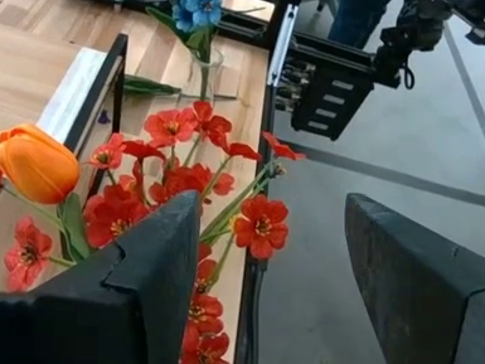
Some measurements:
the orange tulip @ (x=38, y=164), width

Something like 30 mm.

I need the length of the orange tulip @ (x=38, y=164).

Maybe 43 mm.

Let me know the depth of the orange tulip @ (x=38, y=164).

I'd estimate 200 mm.

